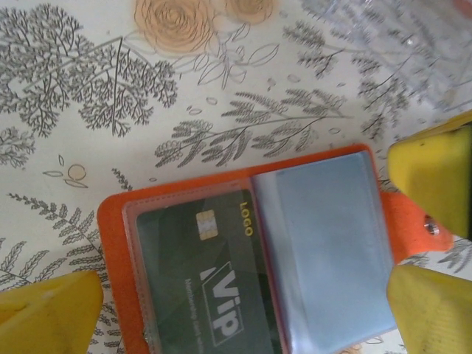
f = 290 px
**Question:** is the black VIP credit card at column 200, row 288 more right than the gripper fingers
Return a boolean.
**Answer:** False

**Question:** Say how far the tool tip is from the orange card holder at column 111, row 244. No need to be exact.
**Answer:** 6 cm

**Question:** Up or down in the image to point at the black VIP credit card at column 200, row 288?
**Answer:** Down

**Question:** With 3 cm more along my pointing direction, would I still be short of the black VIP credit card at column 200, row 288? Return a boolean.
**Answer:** False

